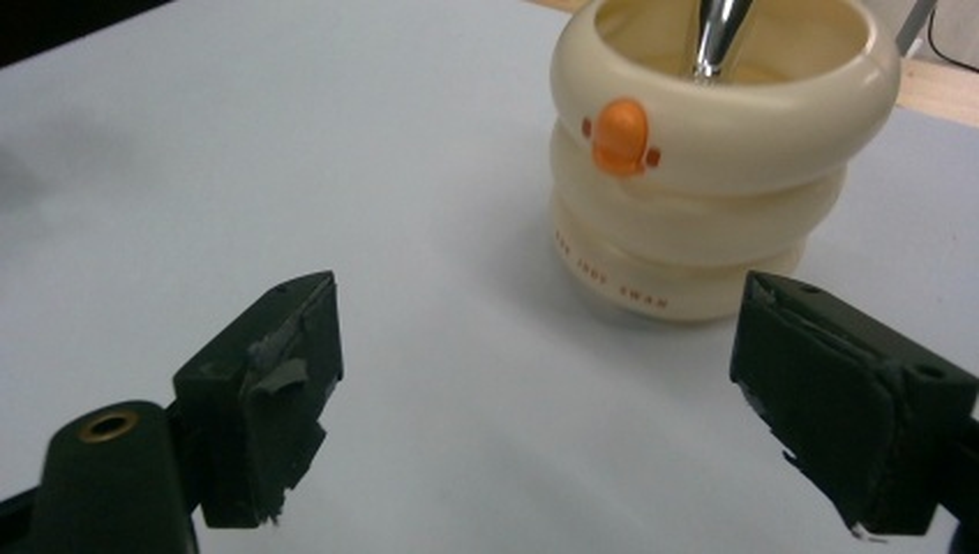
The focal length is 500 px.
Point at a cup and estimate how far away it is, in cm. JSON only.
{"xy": [707, 174], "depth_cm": 13.8}
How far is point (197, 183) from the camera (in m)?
0.290
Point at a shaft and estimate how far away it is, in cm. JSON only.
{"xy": [719, 35], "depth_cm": 17.6}
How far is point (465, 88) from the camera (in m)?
0.324
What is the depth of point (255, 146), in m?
0.308
